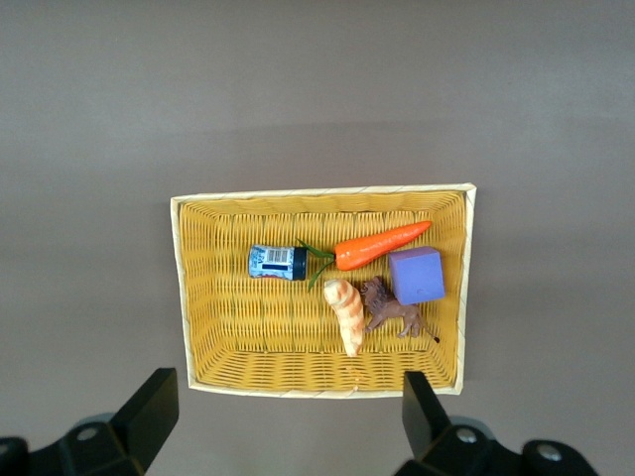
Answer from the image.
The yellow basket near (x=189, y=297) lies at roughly 53.0 cm from the camera.
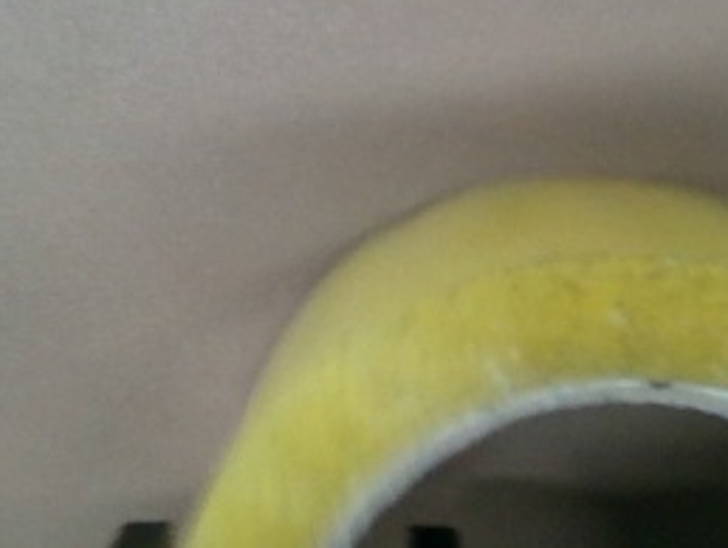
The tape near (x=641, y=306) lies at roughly 12.1 cm from the camera.
